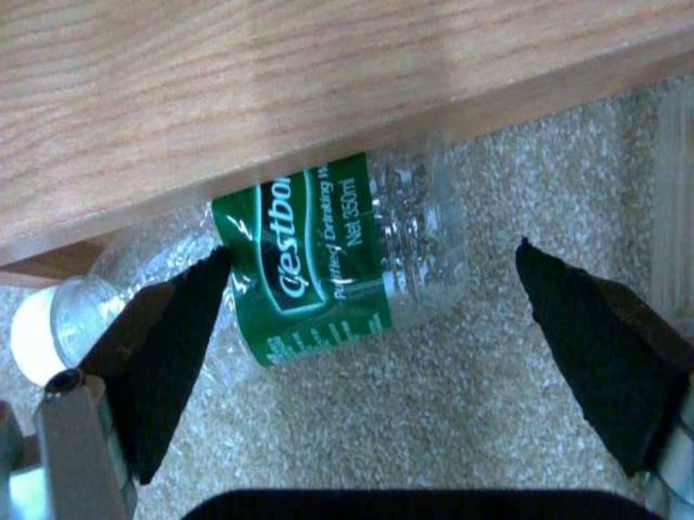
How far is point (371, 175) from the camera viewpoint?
0.384 ft

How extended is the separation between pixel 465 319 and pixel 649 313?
0.278 ft

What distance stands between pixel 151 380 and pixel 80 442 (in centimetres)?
2.0

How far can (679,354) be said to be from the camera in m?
0.073

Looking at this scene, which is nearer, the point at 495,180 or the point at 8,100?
the point at 8,100

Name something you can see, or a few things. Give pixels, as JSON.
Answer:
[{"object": "clear plastic bottle", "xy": [347, 253]}]

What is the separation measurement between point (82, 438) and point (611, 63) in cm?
15.2

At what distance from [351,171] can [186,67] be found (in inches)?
2.34

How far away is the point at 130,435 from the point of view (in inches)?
2.99

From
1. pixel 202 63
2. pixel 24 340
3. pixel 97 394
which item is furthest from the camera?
pixel 24 340

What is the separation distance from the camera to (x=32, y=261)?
0.139 metres

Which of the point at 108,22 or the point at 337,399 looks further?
the point at 337,399

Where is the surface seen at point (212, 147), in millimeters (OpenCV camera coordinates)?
(-42, -27, 110)

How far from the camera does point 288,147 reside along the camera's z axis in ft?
0.353

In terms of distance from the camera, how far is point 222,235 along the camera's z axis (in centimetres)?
12.1

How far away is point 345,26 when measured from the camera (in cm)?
11.0

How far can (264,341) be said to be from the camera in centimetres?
12.9

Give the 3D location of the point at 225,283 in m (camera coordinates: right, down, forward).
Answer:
(-0.042, 0.006, 0.122)
